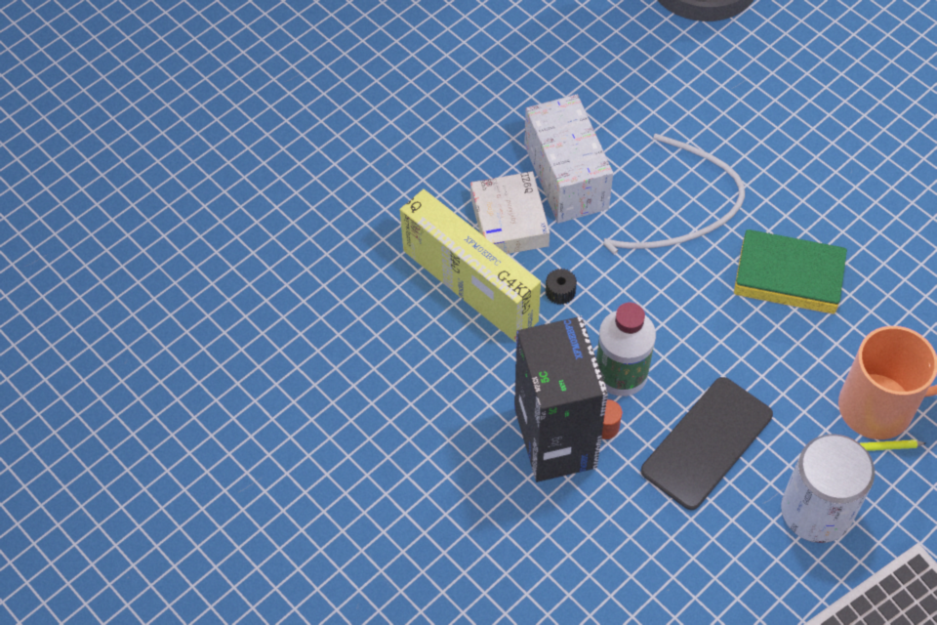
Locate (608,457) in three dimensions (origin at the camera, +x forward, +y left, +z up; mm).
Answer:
(1603, -148, -154)

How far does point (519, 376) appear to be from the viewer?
1.536 m

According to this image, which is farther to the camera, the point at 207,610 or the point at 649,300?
the point at 649,300

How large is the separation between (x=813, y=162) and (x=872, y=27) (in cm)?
22.9

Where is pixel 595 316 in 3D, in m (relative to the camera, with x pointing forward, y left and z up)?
(1.690, -0.142, -0.005)

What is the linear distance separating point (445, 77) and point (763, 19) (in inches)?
16.18

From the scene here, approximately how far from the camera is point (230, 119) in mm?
1837

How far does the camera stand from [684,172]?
5.869ft

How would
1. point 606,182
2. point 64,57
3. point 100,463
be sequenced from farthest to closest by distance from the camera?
point 64,57 > point 606,182 > point 100,463

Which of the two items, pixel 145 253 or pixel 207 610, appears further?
pixel 145 253

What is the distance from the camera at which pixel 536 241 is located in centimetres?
172.4

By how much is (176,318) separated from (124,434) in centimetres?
14.9

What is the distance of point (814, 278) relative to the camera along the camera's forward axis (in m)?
1.680

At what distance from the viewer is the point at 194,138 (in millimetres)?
1824

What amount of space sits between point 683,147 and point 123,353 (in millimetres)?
694

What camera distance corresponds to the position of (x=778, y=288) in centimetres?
167.4

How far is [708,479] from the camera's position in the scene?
157.9 centimetres
